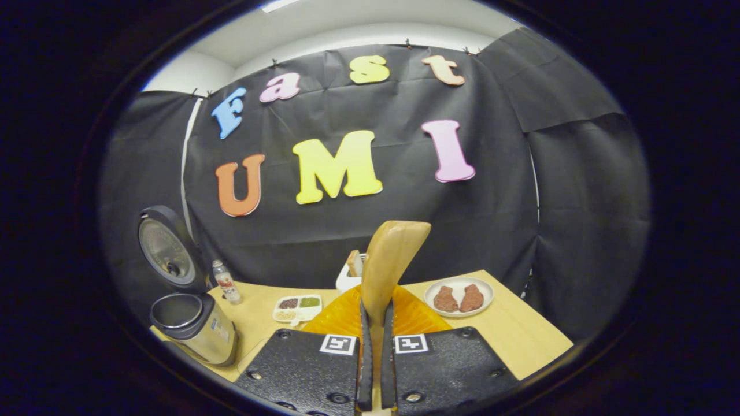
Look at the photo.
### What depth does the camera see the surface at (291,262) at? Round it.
28 inches

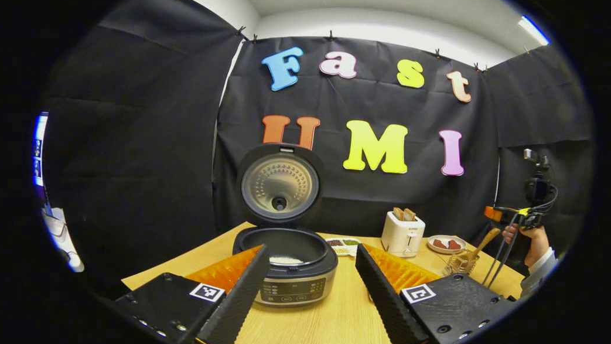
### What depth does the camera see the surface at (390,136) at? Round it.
33 inches

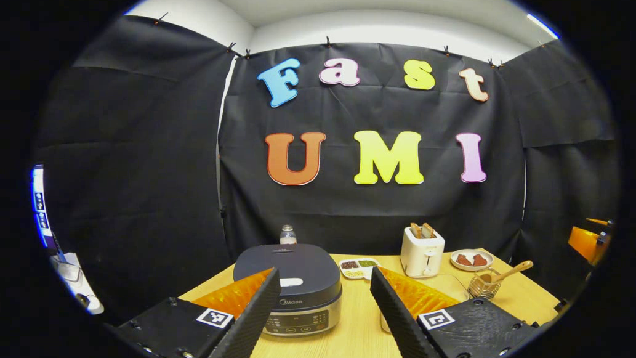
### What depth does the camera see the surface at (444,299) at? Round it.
3 inches

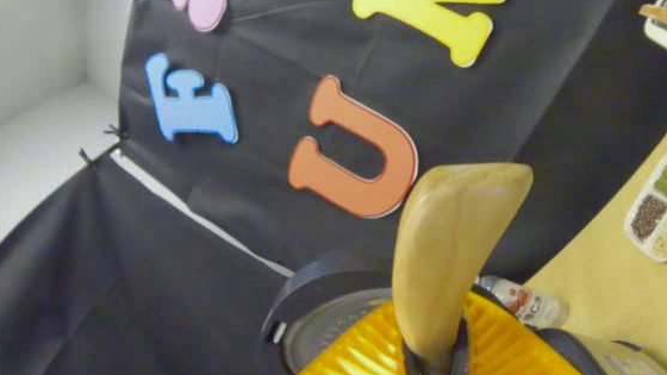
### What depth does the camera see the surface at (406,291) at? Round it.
4 inches

